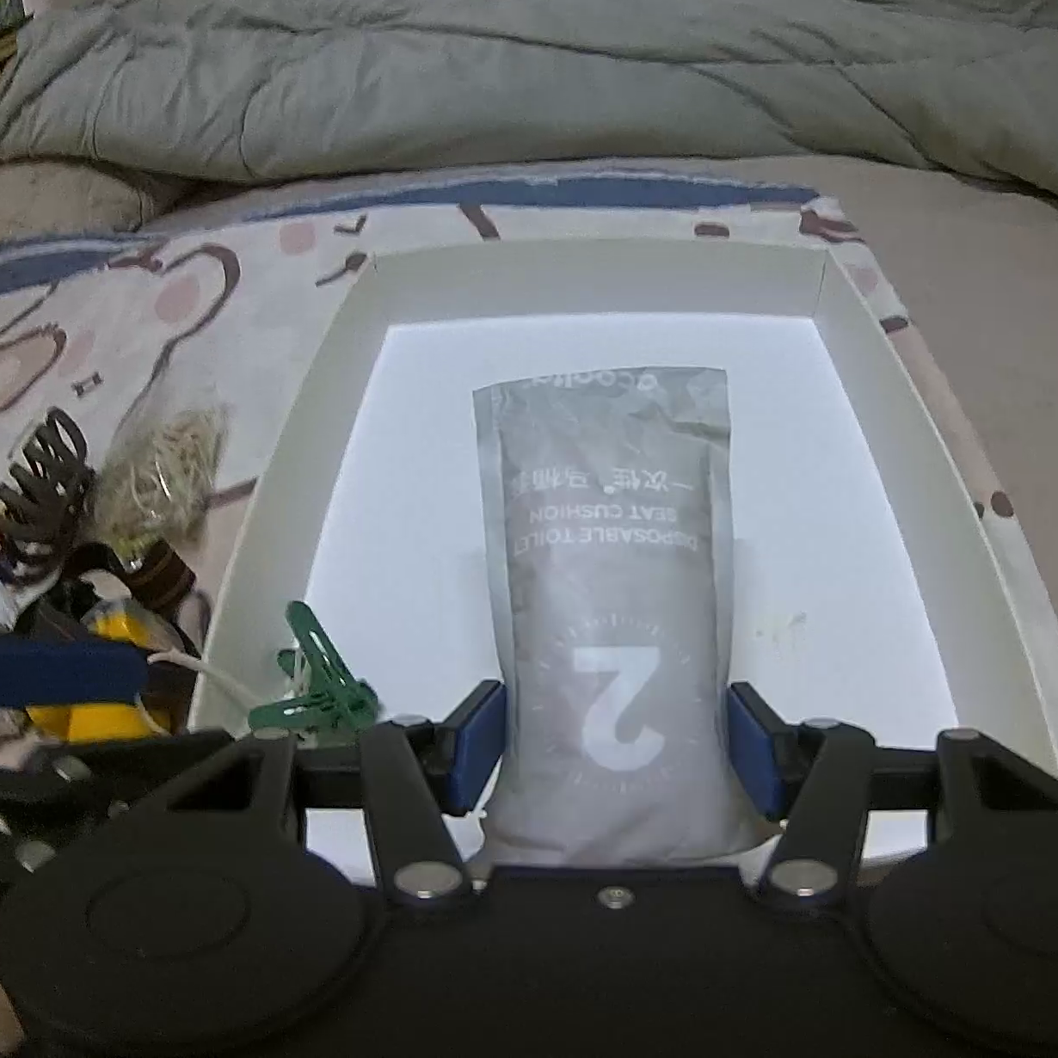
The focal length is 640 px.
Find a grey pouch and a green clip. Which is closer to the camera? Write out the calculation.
Grey pouch: pixel (605, 470), depth ≈ 14.7 cm
Green clip: pixel (337, 706), depth ≈ 19.4 cm
Comparison: 14.7 < 19.4
Closer to the camera: grey pouch
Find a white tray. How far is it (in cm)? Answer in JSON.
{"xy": [872, 605], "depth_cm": 24.8}
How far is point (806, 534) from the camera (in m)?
0.269
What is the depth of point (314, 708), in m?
0.194
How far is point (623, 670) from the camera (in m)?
0.130
